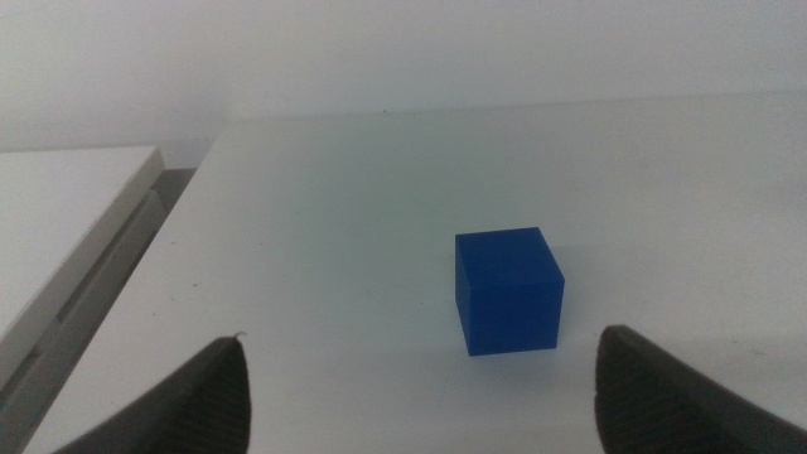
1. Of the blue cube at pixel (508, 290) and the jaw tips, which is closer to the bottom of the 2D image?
the jaw tips
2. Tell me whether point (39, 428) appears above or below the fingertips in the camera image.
below
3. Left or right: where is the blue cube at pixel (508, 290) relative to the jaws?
right
